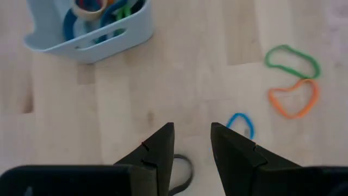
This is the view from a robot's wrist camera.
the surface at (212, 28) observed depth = 25 cm
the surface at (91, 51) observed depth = 20 cm
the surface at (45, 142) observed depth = 25 cm
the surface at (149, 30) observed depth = 22 cm
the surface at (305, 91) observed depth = 24 cm
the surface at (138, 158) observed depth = 6 cm
